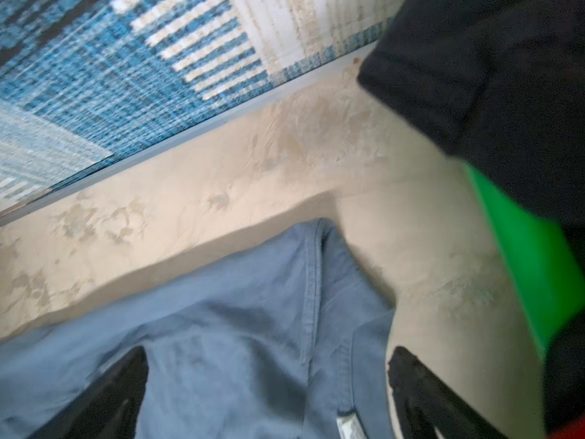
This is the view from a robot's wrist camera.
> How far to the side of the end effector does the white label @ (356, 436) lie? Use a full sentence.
To line the gripper up with the white label @ (356, 436), it needs to move 6.2 cm to the right.
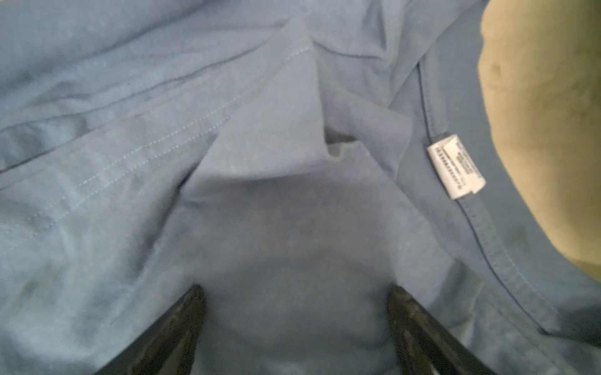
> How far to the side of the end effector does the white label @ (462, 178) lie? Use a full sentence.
To line the gripper up with the white label @ (462, 178), it needs to move 8.0 cm to the right.
